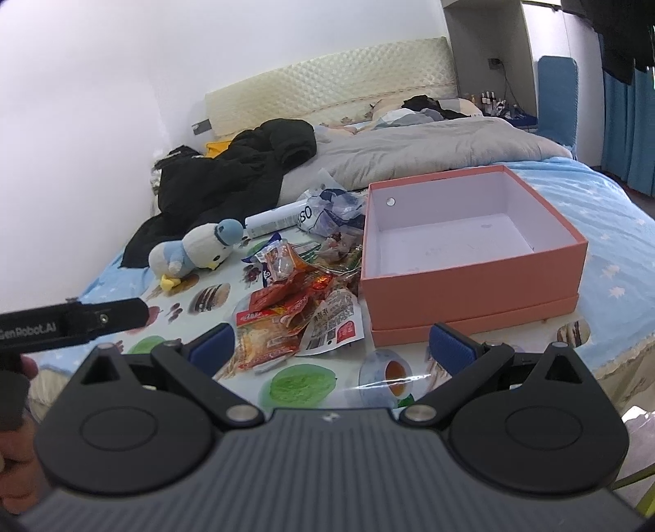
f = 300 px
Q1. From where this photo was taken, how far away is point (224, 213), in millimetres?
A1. Around 854 millimetres.

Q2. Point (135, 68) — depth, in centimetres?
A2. Around 163.5 centimetres.

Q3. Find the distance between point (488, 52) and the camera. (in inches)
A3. Around 62.9 inches.

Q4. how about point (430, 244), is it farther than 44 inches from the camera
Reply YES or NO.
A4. NO.

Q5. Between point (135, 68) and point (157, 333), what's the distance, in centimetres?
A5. Around 223.8 centimetres.

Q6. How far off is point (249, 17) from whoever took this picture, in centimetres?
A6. Around 162.8 centimetres.

